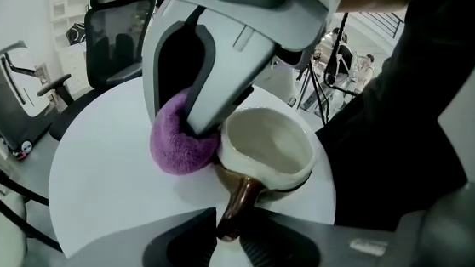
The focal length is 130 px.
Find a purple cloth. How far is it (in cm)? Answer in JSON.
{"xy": [180, 154], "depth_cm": 11.2}
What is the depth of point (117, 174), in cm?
13.2
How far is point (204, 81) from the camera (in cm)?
10.2
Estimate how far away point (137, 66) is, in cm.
45.0
